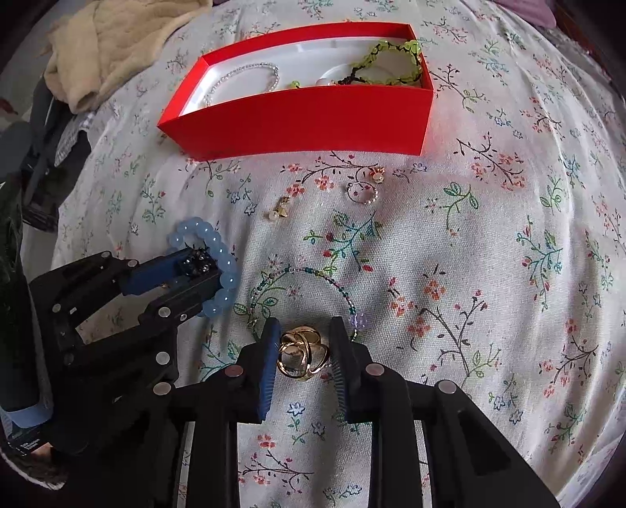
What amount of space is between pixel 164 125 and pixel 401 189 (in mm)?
168

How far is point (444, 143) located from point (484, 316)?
11.2 cm

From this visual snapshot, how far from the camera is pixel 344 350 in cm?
9.2

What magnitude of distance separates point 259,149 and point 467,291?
0.162 metres

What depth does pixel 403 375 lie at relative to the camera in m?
0.106

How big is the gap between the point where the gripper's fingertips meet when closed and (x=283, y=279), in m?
0.032

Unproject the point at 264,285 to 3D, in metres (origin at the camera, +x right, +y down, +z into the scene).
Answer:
(-0.024, 0.012, 0.139)

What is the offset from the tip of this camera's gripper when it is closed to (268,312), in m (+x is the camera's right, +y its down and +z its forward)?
(-0.023, -0.009, 0.007)

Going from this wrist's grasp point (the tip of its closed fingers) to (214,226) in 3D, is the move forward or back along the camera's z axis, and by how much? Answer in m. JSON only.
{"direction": "forward", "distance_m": 0.029}

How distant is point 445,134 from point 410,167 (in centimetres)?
4.2

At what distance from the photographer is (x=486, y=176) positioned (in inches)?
4.50

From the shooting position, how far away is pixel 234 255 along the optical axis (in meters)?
0.148

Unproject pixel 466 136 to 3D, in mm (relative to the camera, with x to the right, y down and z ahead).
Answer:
(112, -89, 123)

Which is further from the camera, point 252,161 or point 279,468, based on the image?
point 252,161

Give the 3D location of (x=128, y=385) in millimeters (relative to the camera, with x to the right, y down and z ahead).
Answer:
(-82, 56, 78)

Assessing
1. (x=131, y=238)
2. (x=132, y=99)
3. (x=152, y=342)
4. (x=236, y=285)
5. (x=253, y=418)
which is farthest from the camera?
(x=132, y=99)

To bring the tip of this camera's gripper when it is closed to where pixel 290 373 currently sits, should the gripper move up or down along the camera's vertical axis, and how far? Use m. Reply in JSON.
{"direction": "down", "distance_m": 0.022}

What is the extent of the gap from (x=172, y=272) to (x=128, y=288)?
34 millimetres

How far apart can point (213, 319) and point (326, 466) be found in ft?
0.383

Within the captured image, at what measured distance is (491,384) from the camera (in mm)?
90

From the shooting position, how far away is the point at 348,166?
5.64 inches

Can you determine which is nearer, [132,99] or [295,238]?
[295,238]

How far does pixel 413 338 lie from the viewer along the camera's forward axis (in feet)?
0.358

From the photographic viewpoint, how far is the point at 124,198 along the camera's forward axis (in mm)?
195

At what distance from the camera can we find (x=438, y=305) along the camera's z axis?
0.354ft

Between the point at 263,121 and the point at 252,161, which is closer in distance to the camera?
the point at 263,121

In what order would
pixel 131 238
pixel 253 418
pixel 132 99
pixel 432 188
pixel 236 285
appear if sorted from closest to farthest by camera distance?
pixel 253 418
pixel 432 188
pixel 236 285
pixel 131 238
pixel 132 99
